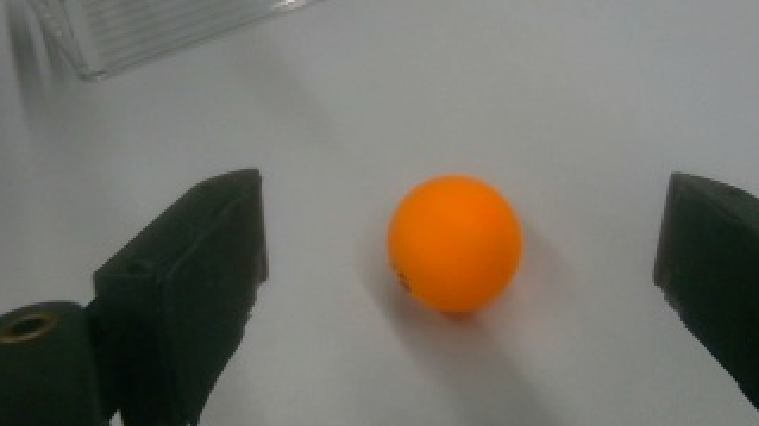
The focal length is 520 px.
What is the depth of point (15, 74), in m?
0.249
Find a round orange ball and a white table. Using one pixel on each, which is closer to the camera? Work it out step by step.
Round orange ball: at (455, 241), depth ≈ 14.2 cm
White table: at (645, 55), depth ≈ 24.4 cm
Comparison: 14.2 < 24.4
Closer to the camera: round orange ball
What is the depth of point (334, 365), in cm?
15.6
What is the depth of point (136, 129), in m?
0.222
